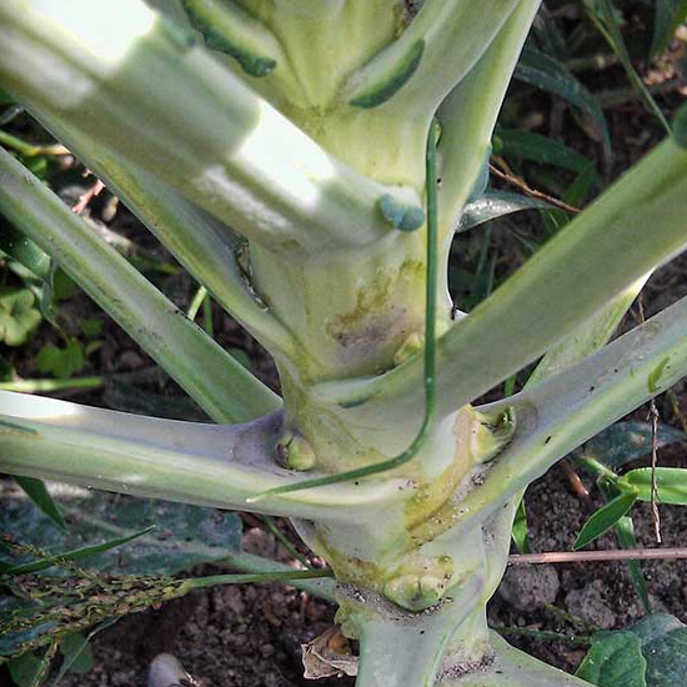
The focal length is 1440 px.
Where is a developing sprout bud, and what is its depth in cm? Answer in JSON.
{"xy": [420, 583], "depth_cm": 36.0}
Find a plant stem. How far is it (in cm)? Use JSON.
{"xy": [256, 578], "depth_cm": 39.8}
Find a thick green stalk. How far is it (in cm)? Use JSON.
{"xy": [621, 379], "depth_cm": 34.9}
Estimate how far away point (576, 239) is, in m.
0.277
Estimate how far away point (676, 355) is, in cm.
34.7
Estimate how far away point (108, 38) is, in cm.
25.2
